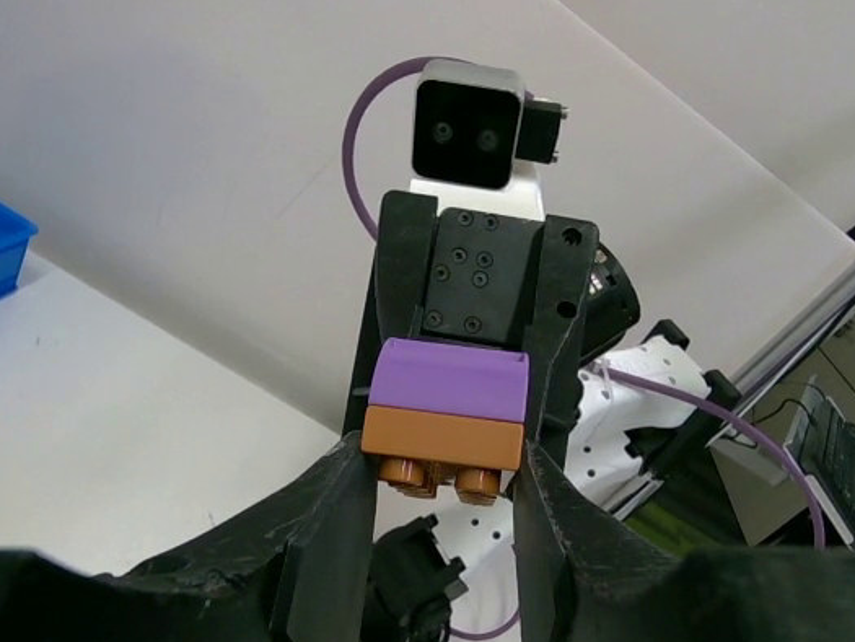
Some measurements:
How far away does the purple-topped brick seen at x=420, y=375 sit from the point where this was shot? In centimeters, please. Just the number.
13.3
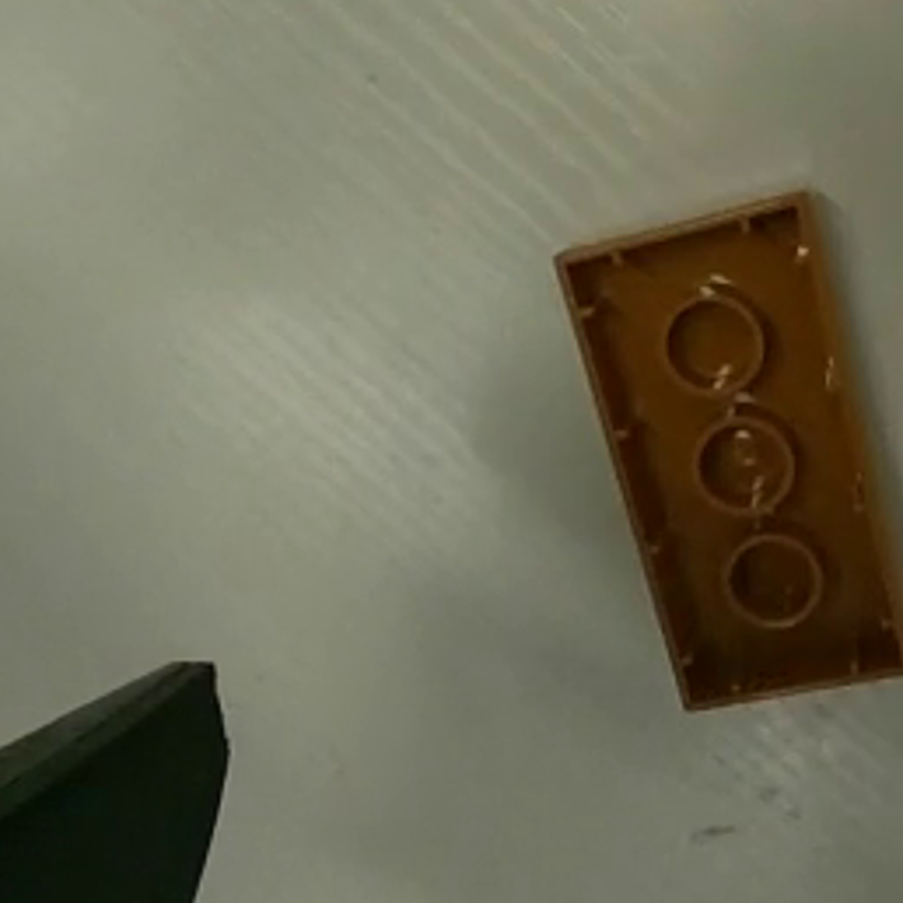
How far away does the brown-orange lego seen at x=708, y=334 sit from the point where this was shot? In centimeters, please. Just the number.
17.4
